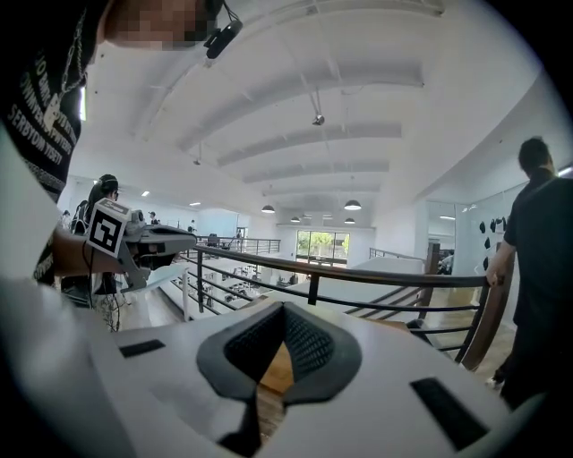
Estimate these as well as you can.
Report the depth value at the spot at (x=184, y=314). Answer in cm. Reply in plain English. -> In camera coordinates, the spot at (x=184, y=314) has a depth of 128.7cm.
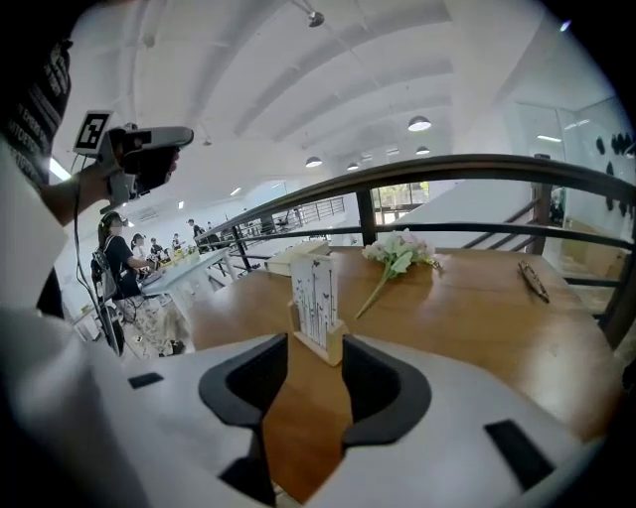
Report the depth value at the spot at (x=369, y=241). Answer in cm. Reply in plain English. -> In camera coordinates, the spot at (x=369, y=241) has a depth of 61.4cm.
